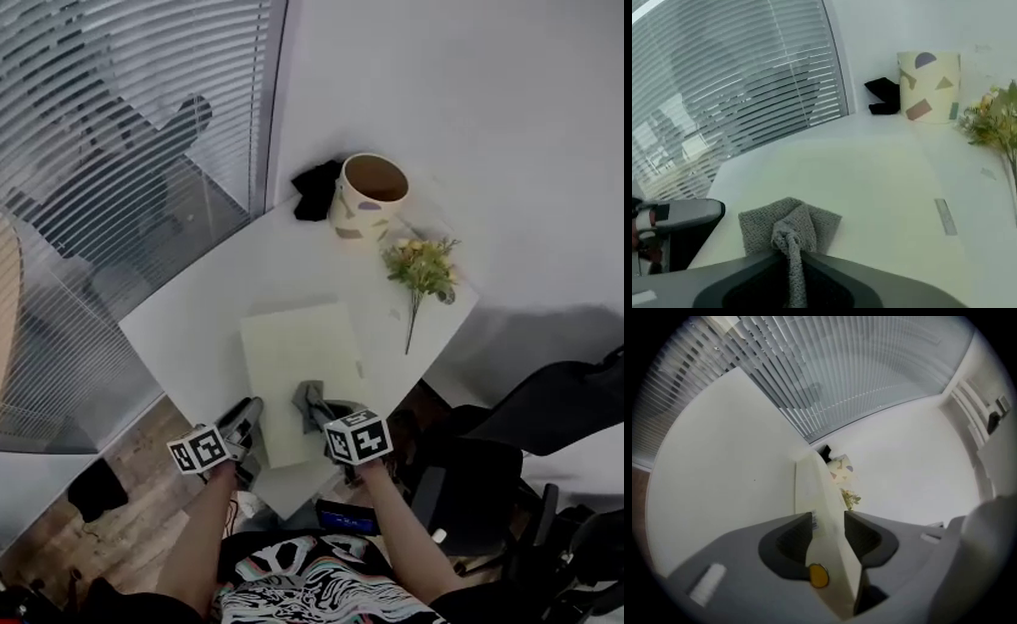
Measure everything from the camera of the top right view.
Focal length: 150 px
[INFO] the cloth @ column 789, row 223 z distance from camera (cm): 10.5
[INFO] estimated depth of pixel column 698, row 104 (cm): 39.6
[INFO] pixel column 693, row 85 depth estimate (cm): 36.7
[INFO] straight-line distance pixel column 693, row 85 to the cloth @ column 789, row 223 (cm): 54.5
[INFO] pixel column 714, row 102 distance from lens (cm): 41.8
